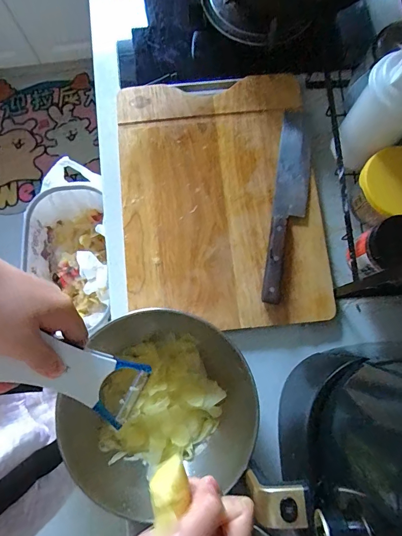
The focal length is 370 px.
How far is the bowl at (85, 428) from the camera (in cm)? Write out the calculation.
Endpoints: (148, 309), (148, 524)
Real size ~ 27.7 cm
Size in the image = 524 - 309 = 215 px
Distance from the camera = focal length * real size / size in the image = 370 * 27.7 / 215 = 47.7 cm
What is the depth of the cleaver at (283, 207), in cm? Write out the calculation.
Endpoints: (301, 112), (278, 303)
Real size ~ 27.1 cm
Size in the image = sqrt((301 - 278)**2 + (303 - 112)**2) = 192 px
Distance from the camera = focal length * real size / size in the image = 370 * 27.1 / 192 = 52.2 cm
